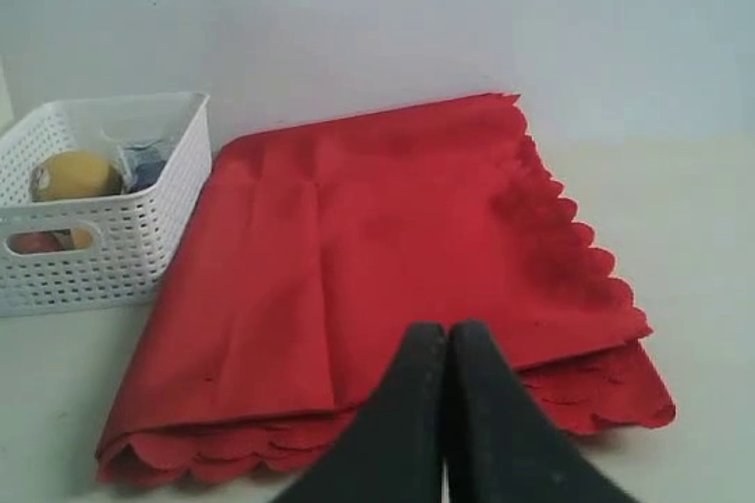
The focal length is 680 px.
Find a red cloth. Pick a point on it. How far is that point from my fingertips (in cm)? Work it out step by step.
Where the fingertips would meet: at (451, 374), depth ≈ 12.0 cm
Red cloth: at (378, 252), depth ≈ 52.0 cm
Forward = object depth - fingertip depth = 52.0 - 12.0 = 40.0 cm
Right of the fingertips ≈ -5.1 cm
Down from the fingertips ≈ 2.0 cm
Total distance = sqrt(forward^2 + right^2 + down^2) = sqrt(40.0^2 + (-5.1)^2 + 2.0^2) = 40.4 cm
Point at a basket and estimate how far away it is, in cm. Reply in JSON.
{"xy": [99, 252], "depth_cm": 46.5}
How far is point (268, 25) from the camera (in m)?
0.64
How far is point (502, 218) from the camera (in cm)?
55.7
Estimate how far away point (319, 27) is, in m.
0.64
